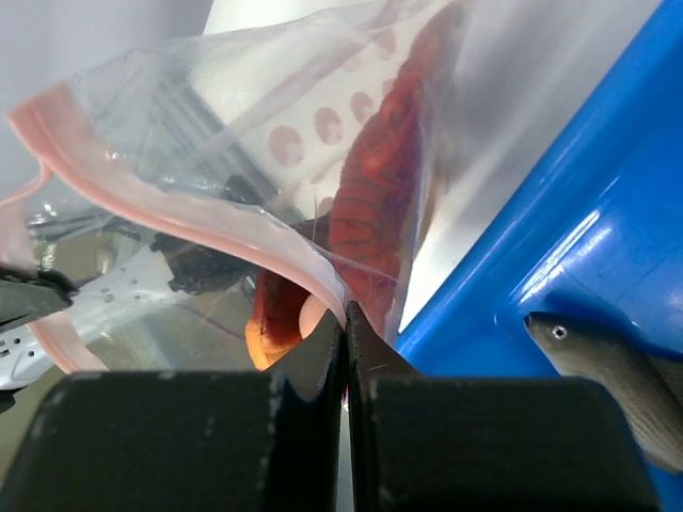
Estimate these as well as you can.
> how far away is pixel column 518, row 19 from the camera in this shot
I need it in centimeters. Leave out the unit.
33.5
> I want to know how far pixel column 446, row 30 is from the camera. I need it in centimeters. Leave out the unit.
36.5
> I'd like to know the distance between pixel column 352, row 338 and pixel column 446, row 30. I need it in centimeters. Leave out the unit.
35.4
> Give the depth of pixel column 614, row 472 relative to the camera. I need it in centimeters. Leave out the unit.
2.8
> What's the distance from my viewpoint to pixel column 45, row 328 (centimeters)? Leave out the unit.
18.5
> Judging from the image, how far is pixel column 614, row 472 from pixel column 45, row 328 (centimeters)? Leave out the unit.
22.3
